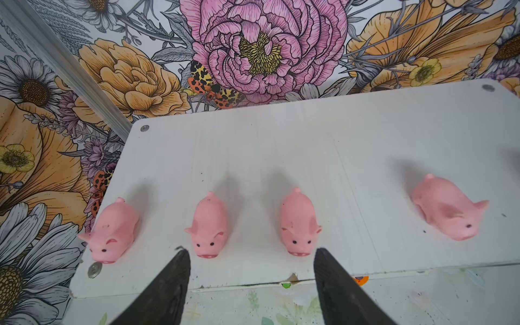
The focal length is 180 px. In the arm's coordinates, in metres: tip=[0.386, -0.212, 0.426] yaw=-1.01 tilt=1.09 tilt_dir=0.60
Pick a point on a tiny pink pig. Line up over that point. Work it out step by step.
Tiny pink pig: pixel (109, 239)
Spot straight below the gripper: (258, 274)
Offset right in the picture ~ -0.123 m
Offset up in the picture ~ 0.023 m
Picture right, in the arm's axes = (cos(yaw), sin(yaw)) = (cos(-1.01), sin(-1.01)) = (0.532, -0.847)
Picture up, in the arm's axes = (-sin(yaw), cos(yaw)) = (0.847, 0.532)
Move = offset right * picture right + offset up * picture up = -0.123 * (0.532, -0.847) + 0.023 * (0.847, 0.532) = (-0.046, 0.116) m
Goal = tip + move = (0.386, -0.212) + (-0.046, 0.116) = (0.340, -0.096) m
Length of the move = sqrt((-0.046)**2 + 0.116**2) = 0.125 m
Lined up to begin with (within 0.02 m)? 0.125 >= 0.02, so no
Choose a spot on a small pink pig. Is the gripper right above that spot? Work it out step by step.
Small pink pig: pixel (448, 210)
Spot straight below the gripper: (258, 274)
Offset right in the picture ~ 0.150 m
Offset up in the picture ~ 0.037 m
Picture right, in the arm's axes = (cos(yaw), sin(yaw)) = (cos(-1.01), sin(-1.01)) = (0.532, -0.847)
Picture up, in the arm's axes = (-sin(yaw), cos(yaw)) = (0.847, 0.532)
Move = offset right * picture right + offset up * picture up = 0.150 * (0.532, -0.847) + 0.037 * (0.847, 0.532) = (0.111, -0.107) m
Goal = tip + move = (0.386, -0.212) + (0.111, -0.107) = (0.497, -0.319) m
Length of the move = sqrt(0.111**2 + (-0.107)**2) = 0.154 m
Lined up (within 0.02 m)? 0.154 >= 0.02, so no
